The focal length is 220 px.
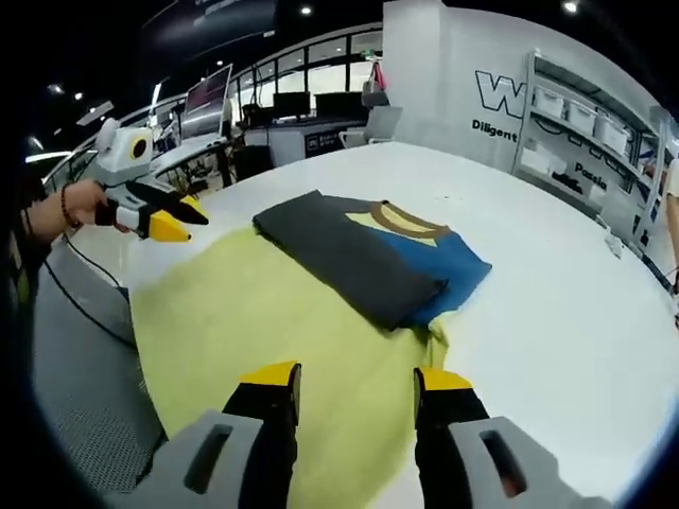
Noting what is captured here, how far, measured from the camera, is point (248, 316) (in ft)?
0.674

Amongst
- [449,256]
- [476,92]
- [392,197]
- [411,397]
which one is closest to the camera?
[411,397]

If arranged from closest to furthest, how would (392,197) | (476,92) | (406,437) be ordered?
(406,437) < (392,197) < (476,92)

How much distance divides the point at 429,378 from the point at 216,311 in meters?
0.217

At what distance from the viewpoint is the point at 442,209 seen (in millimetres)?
398

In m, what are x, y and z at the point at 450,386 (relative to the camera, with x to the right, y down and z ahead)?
(0.040, 0.050, 0.076)

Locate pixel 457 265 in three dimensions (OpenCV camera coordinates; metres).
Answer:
(0.131, 0.000, 0.260)

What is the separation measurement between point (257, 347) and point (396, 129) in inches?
97.02

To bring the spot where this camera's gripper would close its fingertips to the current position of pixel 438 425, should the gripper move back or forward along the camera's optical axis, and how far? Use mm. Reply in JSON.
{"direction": "back", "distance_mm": 73}

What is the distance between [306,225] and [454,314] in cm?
23.4

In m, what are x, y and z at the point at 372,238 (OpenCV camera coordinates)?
(0.028, -0.037, 0.306)

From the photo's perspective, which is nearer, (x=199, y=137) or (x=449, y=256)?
(x=449, y=256)

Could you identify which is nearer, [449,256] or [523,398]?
[523,398]

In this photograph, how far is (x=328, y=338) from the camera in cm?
19.1

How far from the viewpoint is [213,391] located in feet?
0.464

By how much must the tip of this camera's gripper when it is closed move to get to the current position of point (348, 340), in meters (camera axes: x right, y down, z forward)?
(-0.015, 0.011, 0.062)

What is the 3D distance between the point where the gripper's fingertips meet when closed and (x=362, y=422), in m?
0.059

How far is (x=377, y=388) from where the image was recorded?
155mm

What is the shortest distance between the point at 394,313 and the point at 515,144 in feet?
8.471

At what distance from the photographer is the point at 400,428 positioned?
0.126 meters

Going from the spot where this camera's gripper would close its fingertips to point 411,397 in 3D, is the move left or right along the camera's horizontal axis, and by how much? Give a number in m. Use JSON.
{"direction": "right", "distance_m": 0.034}

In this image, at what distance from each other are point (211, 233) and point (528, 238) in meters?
0.589

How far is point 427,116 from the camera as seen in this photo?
1.921m

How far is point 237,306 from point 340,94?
362.0 centimetres

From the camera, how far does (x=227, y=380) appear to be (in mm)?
152

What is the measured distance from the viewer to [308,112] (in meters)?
2.457

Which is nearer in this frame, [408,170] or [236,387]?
[236,387]
